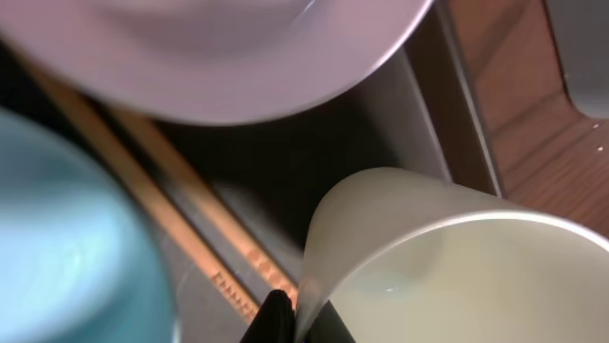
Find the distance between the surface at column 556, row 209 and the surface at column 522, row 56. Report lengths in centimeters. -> approx. 8.5 cm
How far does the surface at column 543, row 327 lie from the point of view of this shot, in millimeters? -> approx. 117 mm
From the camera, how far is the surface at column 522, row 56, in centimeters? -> approx. 17.2 cm
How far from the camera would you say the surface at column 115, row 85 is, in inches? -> approx. 3.2 in
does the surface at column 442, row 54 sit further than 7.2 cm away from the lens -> yes
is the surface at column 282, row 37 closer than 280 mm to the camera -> yes
